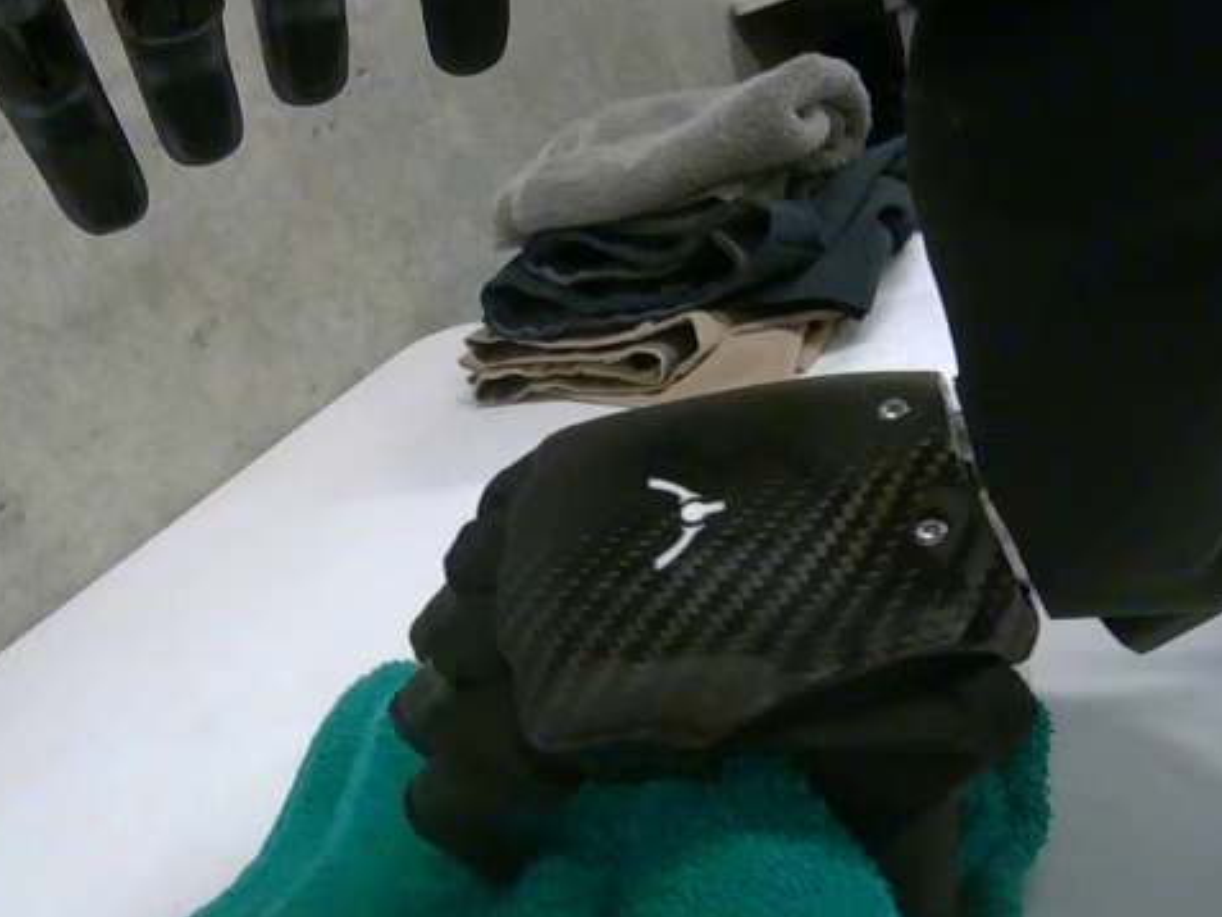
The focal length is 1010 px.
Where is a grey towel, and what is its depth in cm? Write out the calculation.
Position in the image: (641, 157)
Endpoints: (504, 187), (867, 100)
Size in the image = √((867 - 504)² + (187 - 100)²) = 373 px
True size ≈ 22.0 cm
Depth = focal length × true size / size in the image = 1010 × 22.0 / 373 = 59.6 cm
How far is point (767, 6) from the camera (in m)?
1.640
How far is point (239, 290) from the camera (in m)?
0.809
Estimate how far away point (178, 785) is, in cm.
41.1
